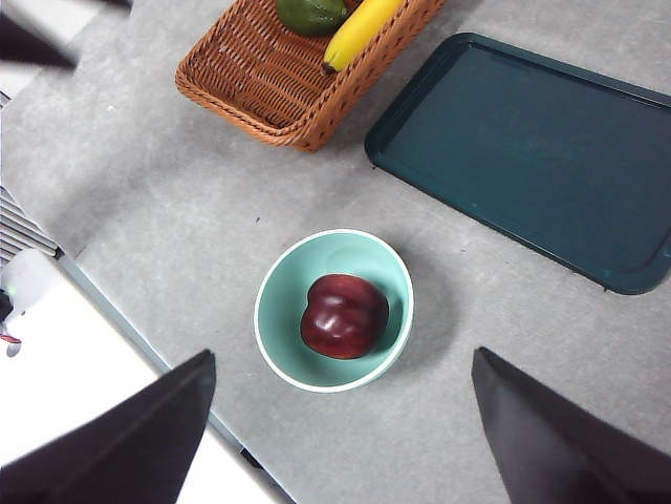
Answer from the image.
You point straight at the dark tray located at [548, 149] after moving 168 millimetres right and 8 millimetres up.
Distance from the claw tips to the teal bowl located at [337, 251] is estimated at 249 millimetres.
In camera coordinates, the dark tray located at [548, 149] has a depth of 391 millimetres.
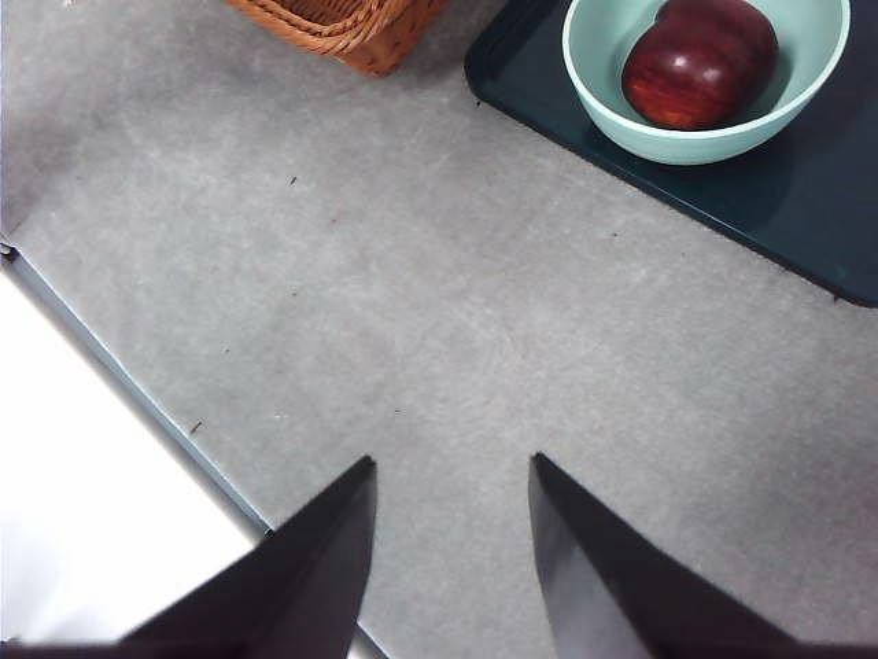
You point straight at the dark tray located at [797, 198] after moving 166 millimetres right and 22 millimetres up.
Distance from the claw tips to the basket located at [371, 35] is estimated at 278 millimetres.
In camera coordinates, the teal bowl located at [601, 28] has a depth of 316 millimetres.
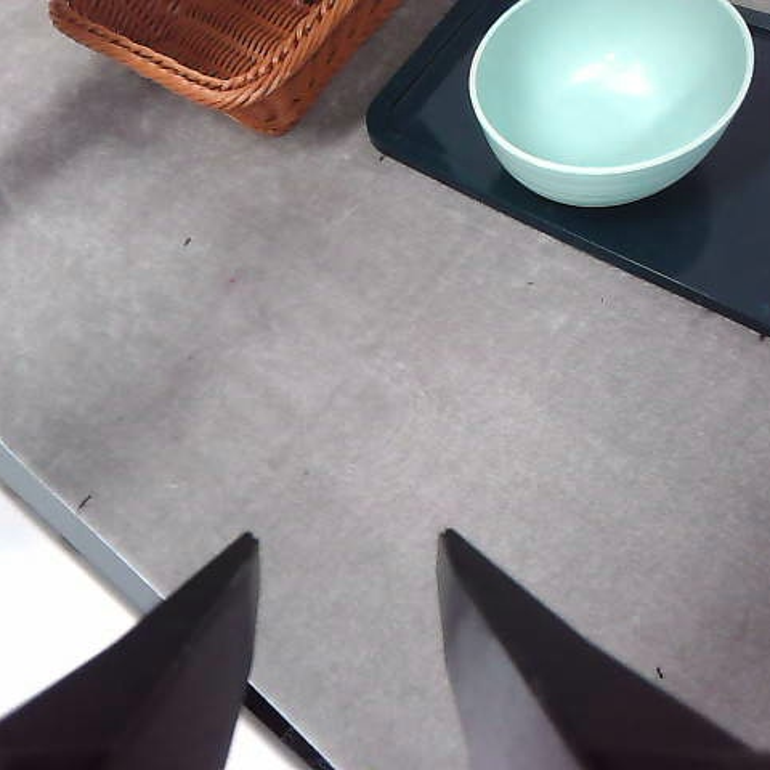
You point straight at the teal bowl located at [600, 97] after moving 133 millimetres right and 74 millimetres up.
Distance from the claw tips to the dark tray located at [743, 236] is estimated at 297 millimetres.
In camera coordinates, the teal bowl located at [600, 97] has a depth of 380 millimetres.
